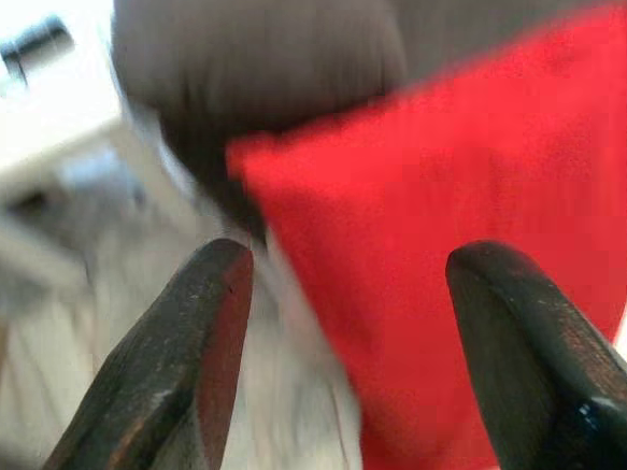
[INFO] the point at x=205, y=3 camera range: 35 cm
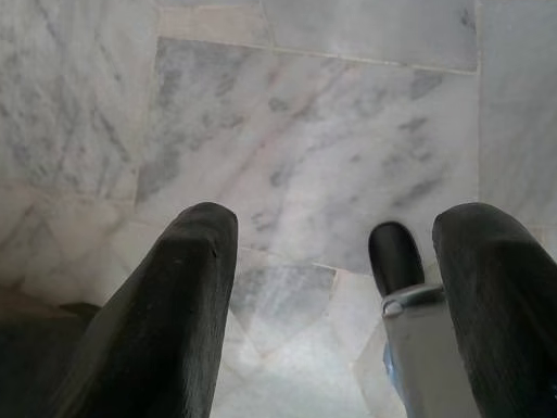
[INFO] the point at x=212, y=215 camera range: 9 cm
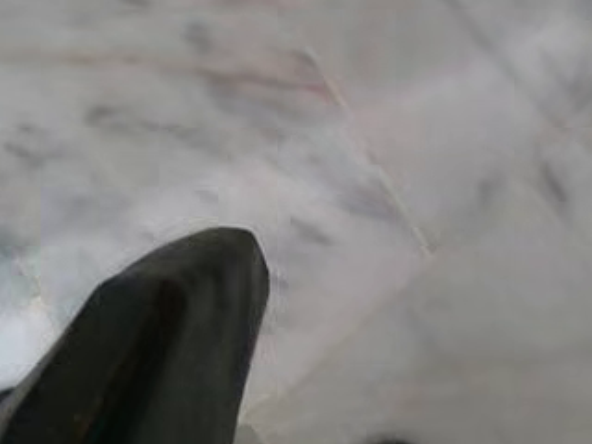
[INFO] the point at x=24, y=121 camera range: 71 cm
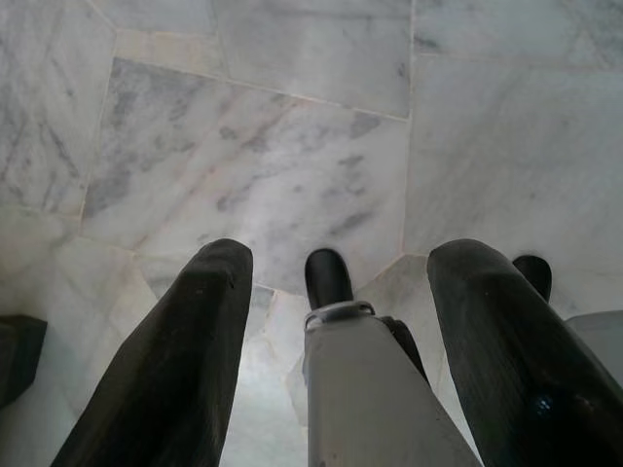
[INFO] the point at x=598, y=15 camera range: 60 cm
